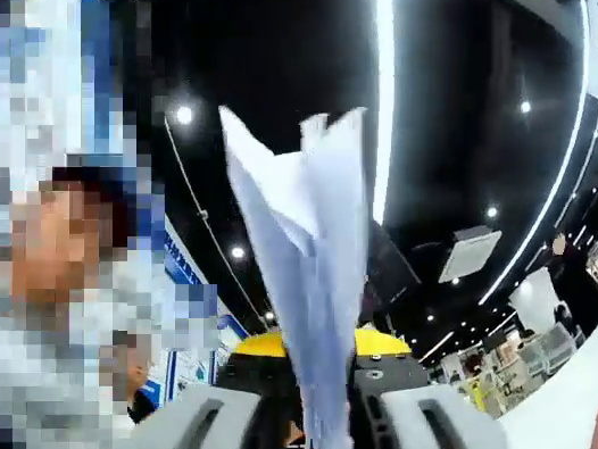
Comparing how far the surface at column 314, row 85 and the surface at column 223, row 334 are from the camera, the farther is the surface at column 223, row 334.
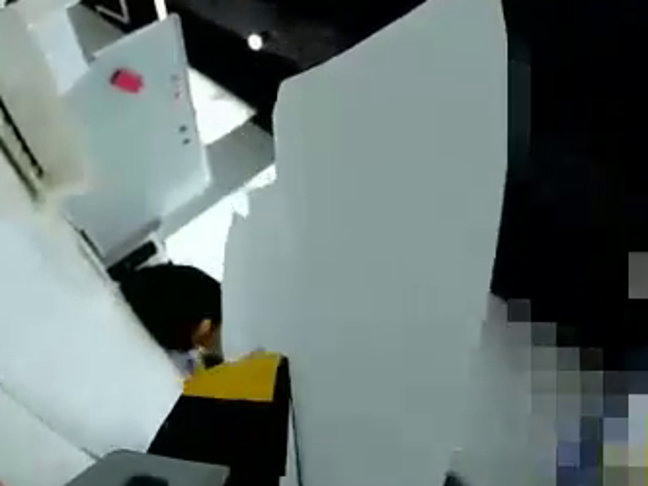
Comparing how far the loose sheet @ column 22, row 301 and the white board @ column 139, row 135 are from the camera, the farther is the white board.
